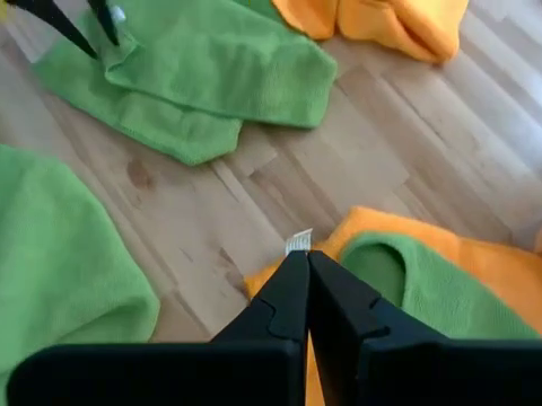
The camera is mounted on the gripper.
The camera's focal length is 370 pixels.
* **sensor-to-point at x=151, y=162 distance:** 32.4 centimetres
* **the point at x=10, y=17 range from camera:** 36.4 centimetres
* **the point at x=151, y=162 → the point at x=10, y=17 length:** 21.8 centimetres
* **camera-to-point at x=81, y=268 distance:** 26.5 centimetres
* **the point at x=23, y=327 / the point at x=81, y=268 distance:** 5.9 centimetres
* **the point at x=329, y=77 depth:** 32.0 centimetres
